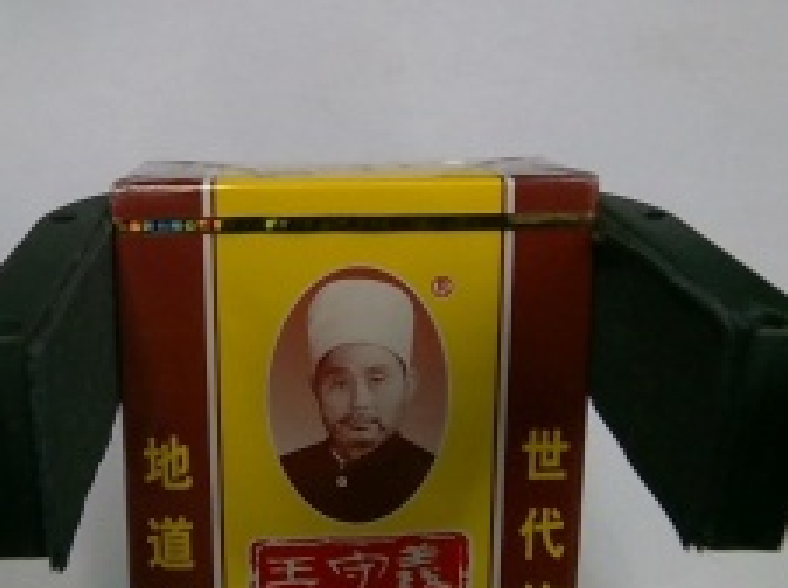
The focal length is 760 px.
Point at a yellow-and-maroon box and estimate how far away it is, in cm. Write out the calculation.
Pixel: (355, 302)
Edge pixels: (124, 386), (586, 386)
Apparent span = 586 − 124 = 462 px
Real span ≈ 5.4 cm
Depth = focal length × real span ÷ apparent span = 760 × 5.4 ÷ 462 = 8.9 cm
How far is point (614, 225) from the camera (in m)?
0.087
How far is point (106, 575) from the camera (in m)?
0.169
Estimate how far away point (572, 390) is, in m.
0.090
